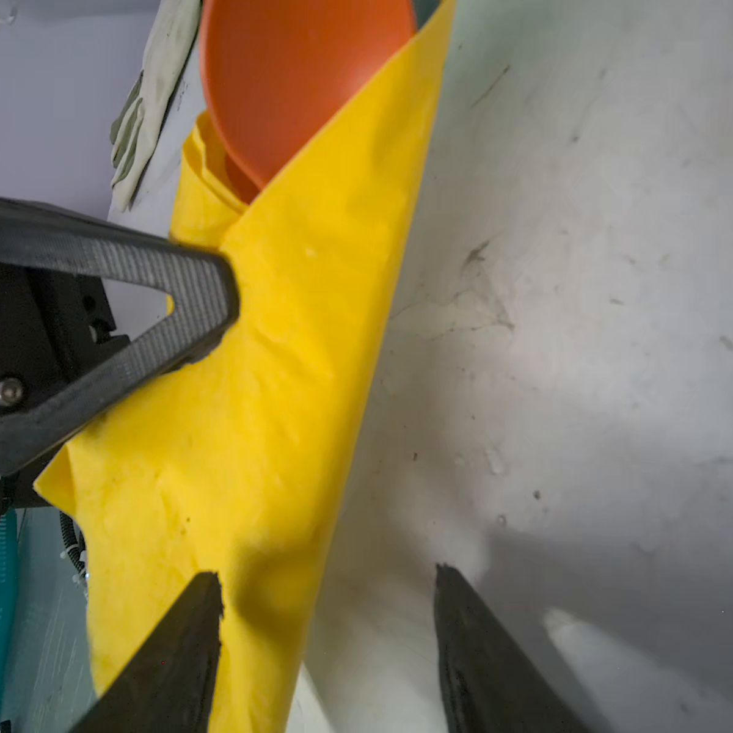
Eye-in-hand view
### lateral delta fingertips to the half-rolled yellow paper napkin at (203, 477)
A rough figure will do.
3 centimeters to the left

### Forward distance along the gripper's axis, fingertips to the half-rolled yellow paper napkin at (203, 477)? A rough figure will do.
2 centimeters

